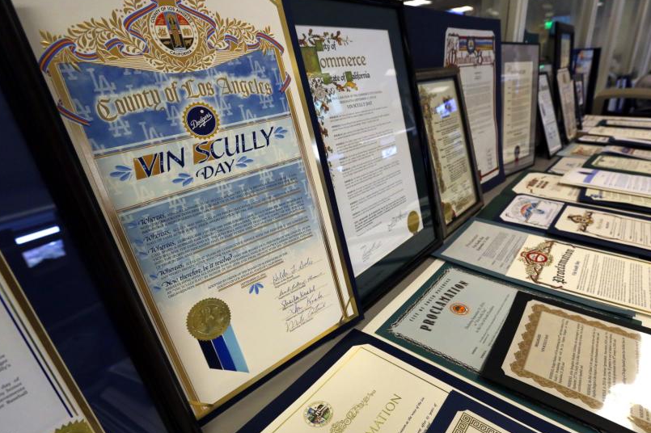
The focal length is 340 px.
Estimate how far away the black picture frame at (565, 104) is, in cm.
162.3
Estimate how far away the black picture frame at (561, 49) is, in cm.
159.5
